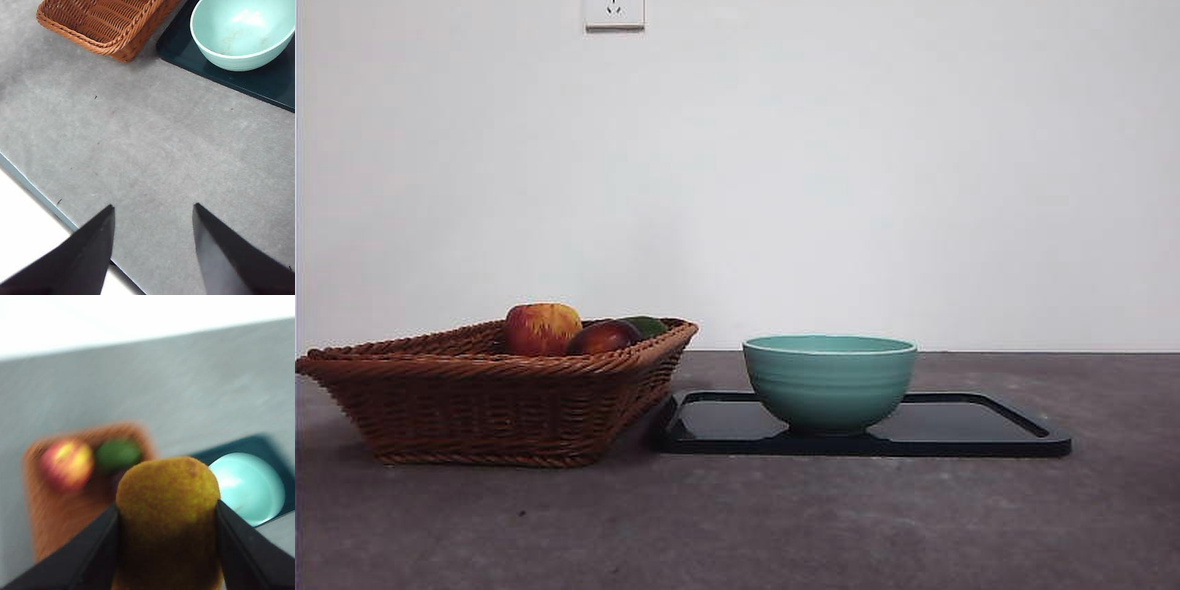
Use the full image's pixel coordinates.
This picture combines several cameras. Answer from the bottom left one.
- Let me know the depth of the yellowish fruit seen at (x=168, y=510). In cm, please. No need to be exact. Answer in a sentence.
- The range from the camera to the yellowish fruit seen at (x=168, y=510) is 10 cm.
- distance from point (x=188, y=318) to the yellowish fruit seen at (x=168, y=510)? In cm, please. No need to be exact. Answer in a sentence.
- As the crow flies, point (x=188, y=318) to the yellowish fruit seen at (x=168, y=510) is 71 cm.
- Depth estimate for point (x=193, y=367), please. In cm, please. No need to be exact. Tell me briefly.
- Along the camera's viewing axis, point (x=193, y=367) is 67 cm out.
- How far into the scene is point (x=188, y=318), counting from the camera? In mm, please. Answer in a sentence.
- Relative to the camera, point (x=188, y=318) sits at a depth of 712 mm.
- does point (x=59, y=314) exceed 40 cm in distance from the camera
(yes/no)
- Yes.
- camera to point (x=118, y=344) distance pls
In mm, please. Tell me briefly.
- Point (x=118, y=344) lies at roughly 697 mm from the camera.
